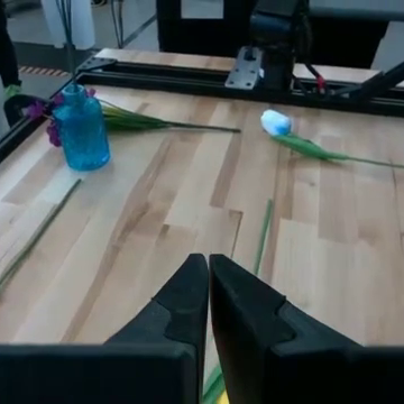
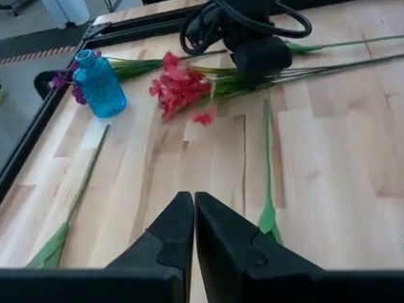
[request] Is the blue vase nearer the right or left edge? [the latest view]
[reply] left
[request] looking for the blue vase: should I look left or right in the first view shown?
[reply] left
